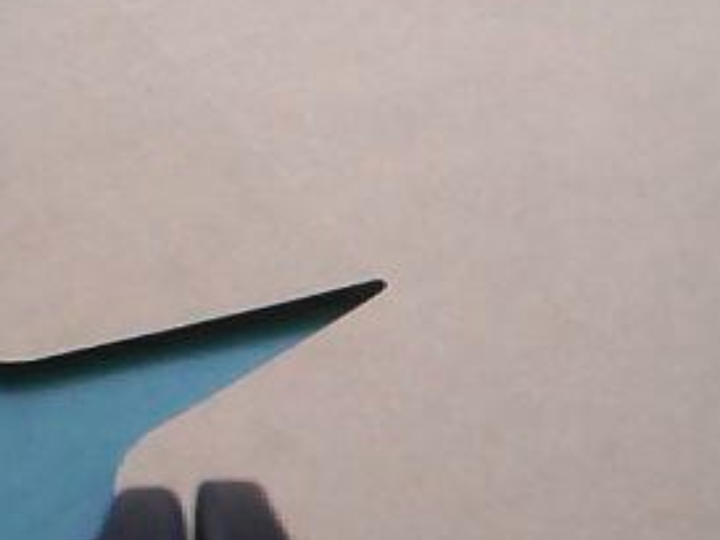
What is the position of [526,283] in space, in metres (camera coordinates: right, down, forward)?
(0.042, 0.003, 0.343)

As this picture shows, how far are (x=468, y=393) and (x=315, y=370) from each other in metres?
0.037

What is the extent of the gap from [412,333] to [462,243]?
0.033 metres

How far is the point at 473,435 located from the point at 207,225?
3.37 inches

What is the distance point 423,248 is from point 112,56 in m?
0.105

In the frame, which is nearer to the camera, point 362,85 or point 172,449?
point 172,449

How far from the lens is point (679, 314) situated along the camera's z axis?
13.58 inches

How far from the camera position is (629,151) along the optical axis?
14.85 inches

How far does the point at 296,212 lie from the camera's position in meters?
0.343

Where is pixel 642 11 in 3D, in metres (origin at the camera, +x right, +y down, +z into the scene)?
(0.085, -0.079, 0.415)

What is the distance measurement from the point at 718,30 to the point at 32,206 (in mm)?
217

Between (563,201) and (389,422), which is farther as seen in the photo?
(563,201)

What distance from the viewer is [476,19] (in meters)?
0.400

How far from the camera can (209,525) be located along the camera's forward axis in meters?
0.106

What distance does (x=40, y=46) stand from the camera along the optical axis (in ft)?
1.191

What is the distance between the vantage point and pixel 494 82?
0.385 metres

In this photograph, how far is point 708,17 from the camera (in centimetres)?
41.8

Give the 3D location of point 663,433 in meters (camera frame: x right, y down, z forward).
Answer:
(0.070, 0.038, 0.322)

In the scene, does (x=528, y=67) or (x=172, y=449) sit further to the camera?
(x=528, y=67)

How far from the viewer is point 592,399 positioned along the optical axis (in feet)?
1.064

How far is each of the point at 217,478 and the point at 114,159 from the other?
9.8cm
